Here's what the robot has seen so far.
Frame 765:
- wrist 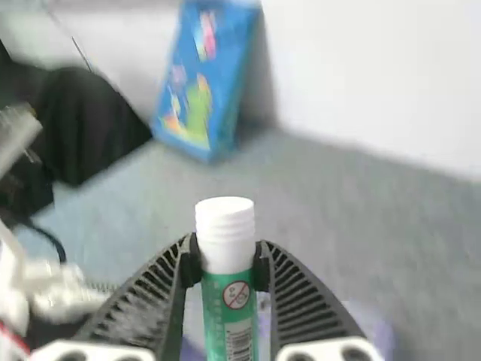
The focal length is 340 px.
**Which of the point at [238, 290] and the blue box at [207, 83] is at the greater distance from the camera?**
the blue box at [207, 83]

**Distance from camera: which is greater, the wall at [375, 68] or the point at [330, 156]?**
the point at [330, 156]

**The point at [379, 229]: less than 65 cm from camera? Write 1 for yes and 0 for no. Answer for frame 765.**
1

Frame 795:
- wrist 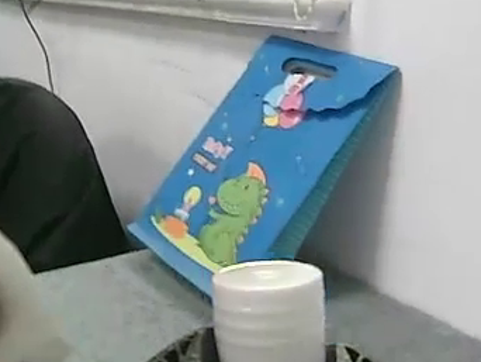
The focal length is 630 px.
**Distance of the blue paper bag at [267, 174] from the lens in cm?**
~67.1 cm

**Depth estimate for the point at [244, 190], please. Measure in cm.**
~68.4 cm

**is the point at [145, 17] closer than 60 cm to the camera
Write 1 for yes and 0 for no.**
0

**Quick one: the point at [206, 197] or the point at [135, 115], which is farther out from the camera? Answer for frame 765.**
the point at [135, 115]

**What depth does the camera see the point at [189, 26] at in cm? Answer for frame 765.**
~73.2 cm

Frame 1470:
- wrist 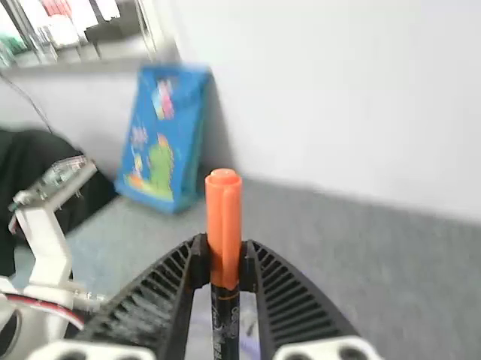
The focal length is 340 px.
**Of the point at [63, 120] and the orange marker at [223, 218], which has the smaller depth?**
the orange marker at [223, 218]

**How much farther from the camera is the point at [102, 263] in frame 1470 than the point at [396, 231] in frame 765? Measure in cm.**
18.6 cm

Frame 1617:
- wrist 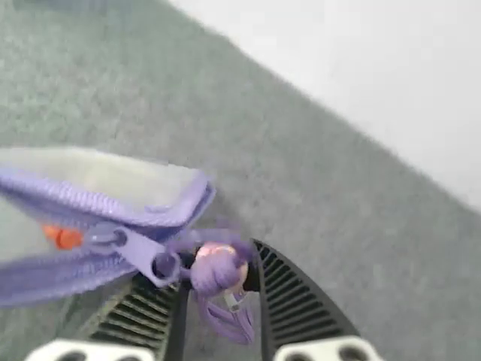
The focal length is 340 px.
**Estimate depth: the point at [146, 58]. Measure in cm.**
~40.8 cm

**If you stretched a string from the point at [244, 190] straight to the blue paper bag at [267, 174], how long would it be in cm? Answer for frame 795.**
~3.4 cm

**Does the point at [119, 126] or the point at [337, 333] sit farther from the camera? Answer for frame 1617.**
the point at [119, 126]

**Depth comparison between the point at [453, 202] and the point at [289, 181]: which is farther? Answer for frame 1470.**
the point at [289, 181]

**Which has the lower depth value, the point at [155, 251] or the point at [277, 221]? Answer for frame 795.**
the point at [277, 221]

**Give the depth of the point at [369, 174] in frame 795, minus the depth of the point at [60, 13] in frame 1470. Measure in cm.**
-37.6 cm

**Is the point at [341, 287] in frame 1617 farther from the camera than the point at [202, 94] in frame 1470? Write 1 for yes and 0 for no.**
0

